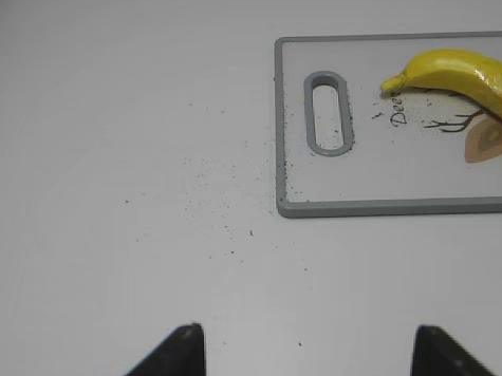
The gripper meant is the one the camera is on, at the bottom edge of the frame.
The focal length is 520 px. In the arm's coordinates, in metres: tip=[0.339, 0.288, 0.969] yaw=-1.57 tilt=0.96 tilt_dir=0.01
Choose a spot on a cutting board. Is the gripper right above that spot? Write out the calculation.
Cutting board: at (296, 206)
Spot straight below the gripper: below the image
Gap right in the image ≈ -0.008 m
Gap up in the image ≈ 0.202 m
Image right, in the arm's axes = (cos(yaw), sin(yaw)) = (cos(-1.57), sin(-1.57)) = (0.001, -1.000)
Image up, in the arm's axes = (-sin(yaw), cos(yaw)) = (1.000, 0.001)
Move = gap right × image right + gap up × image up = -0.008 × (0.001, -1.000) + 0.202 × (1.000, 0.001) = (0.202, 0.008) m
Goal = tip + move = (0.339, 0.288) + (0.202, 0.008) = (0.541, 0.296) m
Distance to move = √(0.202² + 0.008²) = 0.202 m
Lined up (within 0.02 m)? 0.202 ≥ 0.02, so no
